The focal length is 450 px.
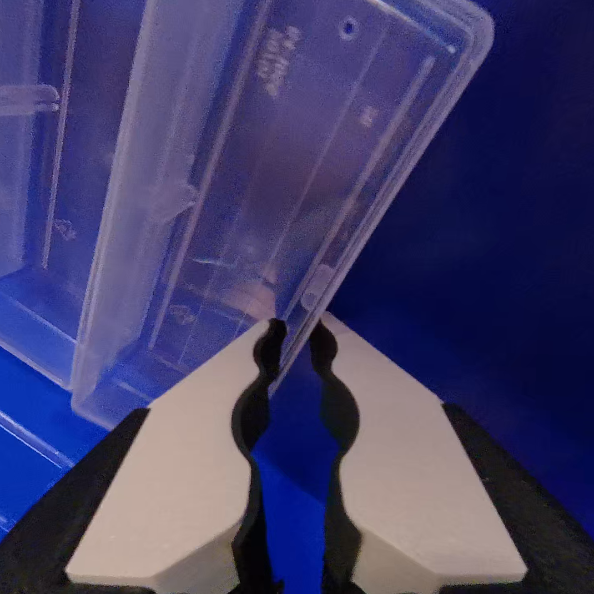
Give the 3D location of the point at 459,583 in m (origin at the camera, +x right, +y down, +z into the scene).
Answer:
(0.023, 0.041, 0.057)

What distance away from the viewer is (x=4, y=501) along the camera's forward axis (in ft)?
0.45

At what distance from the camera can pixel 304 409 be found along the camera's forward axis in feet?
0.56

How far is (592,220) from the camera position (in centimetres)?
11.6

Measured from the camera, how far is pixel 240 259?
145 mm

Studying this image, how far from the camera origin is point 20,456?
5.96 inches

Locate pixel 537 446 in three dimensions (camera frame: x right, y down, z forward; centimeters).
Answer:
(7.9, 5.0, 14.1)

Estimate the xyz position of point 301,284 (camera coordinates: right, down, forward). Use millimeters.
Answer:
(1, -2, 138)

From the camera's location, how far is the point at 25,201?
168 millimetres

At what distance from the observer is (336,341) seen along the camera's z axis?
0.380 feet

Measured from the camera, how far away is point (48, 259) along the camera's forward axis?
17.8cm

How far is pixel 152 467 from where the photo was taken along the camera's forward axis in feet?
0.25
